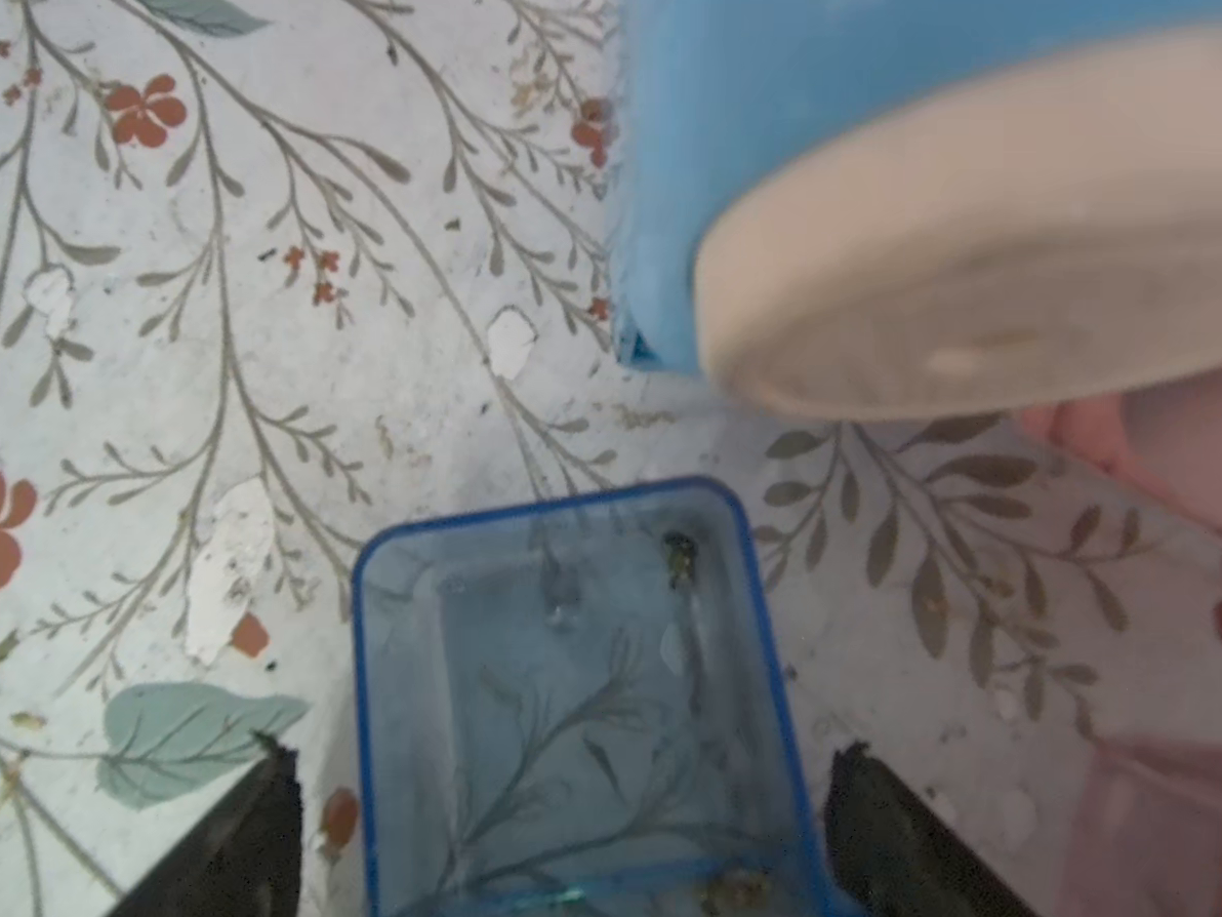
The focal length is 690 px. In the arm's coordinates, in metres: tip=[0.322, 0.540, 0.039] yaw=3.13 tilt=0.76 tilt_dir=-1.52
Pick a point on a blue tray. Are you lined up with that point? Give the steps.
Blue tray: at (553, 638)
Going straight down, the gripper lands at: (576, 789)
Error right in the picture ≈ -0.003 m
Error up in the picture ≈ 0.020 m
Picture right, in the arm's axes = (cos(yaw), sin(yaw)) = (cos(3.13), sin(3.13)) = (-1.000, 0.012)
Picture up, in the arm's axes = (-sin(yaw), cos(yaw)) = (-0.012, -1.000)
Move = error right × picture right + error up × picture up = -0.003 × (-1.000, 0.012) + 0.020 × (-0.012, -1.000) = (0.003, -0.020) m
Goal = tip + move = (0.322, 0.540) + (0.003, -0.020) = (0.325, 0.520) m
Distance to move = √(0.003² + (-0.020)²) = 0.02022 m
Lined up (within 0.02 m)? 0.02022 ≥ 0.02, so no
